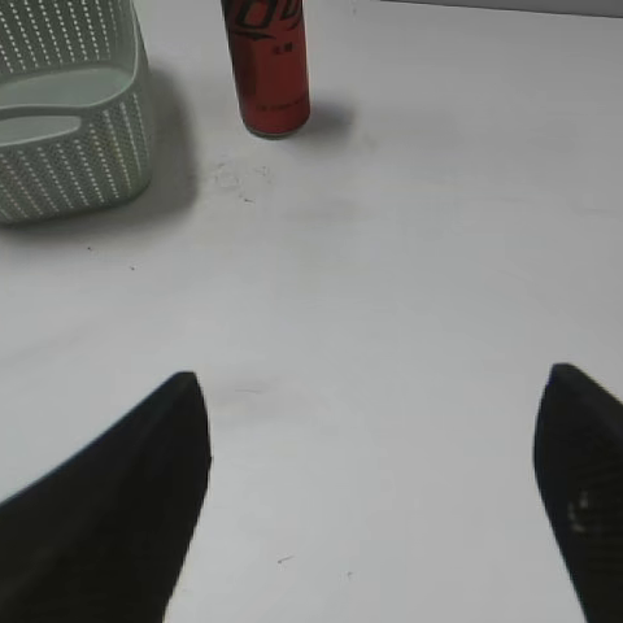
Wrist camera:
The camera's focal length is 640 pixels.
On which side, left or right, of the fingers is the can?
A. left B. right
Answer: A. left
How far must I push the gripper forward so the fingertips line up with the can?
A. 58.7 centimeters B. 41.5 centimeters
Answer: B. 41.5 centimeters
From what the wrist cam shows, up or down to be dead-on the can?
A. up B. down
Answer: A. up
